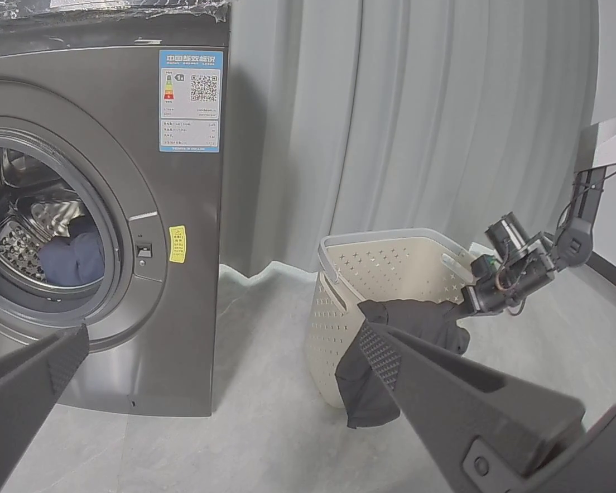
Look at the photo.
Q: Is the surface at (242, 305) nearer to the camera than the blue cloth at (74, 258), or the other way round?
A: blue cloth at (74, 258)
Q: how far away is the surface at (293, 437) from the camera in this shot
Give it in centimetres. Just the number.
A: 63.0
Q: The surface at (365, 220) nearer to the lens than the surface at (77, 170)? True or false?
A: False
